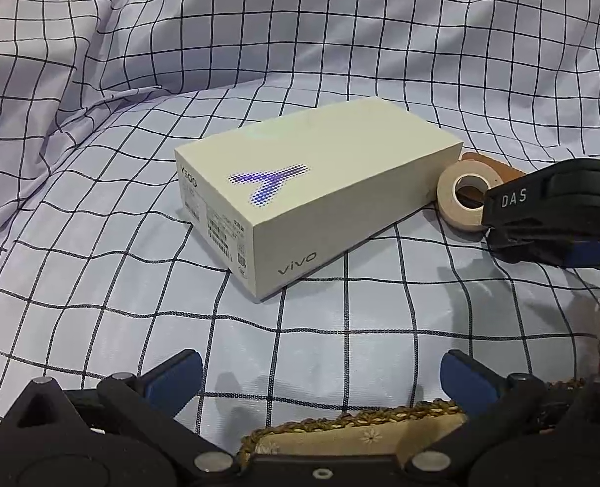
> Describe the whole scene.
A pale vivo box with a purple-blue mark on its lid sits on a white cloth with dark grid lines. To its right are a beige roll of tape and a black object marked DAS, with something brown partly hidden behind the roll. A beige item with a braided gold edge is at the bottom, and black gripper fingers with blue pads reach in from the lower corners.
> What is the distance between the camera and the beige gold-trimmed pouch at [346, 434]? Measure in inches.
Maybe 5.4 in.
> Depth of the checked cloth at [172, 68] from the viewer? Measure in inches.
Around 14.6 in.
> Looking at this photo, is the box at [316, 192] farther from the camera than the tape roll at [462, 202]?
no
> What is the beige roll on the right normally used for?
It looks like a roll of tape, which is used for sticking or sealing things.
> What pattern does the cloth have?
A grid of dark lines on white
